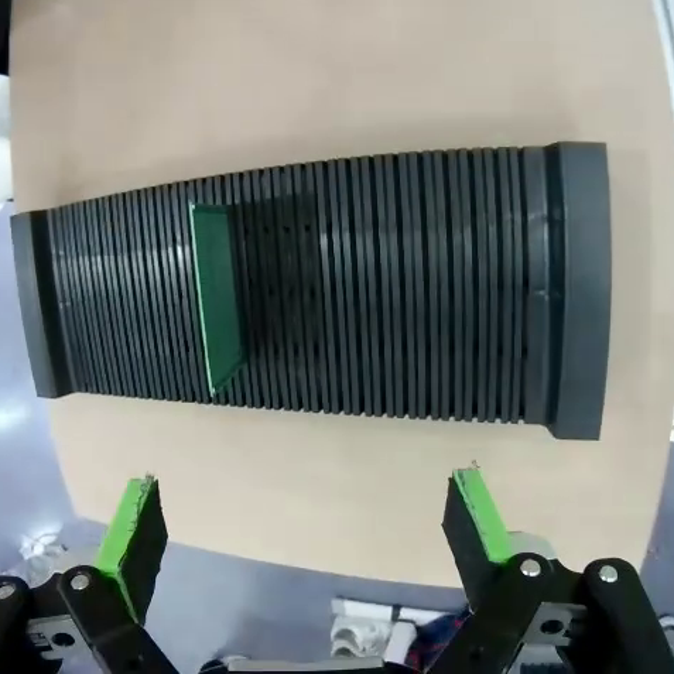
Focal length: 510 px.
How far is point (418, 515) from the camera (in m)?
0.377
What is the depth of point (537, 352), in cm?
30.2
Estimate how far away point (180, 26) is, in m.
0.362
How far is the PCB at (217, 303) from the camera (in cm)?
35.5
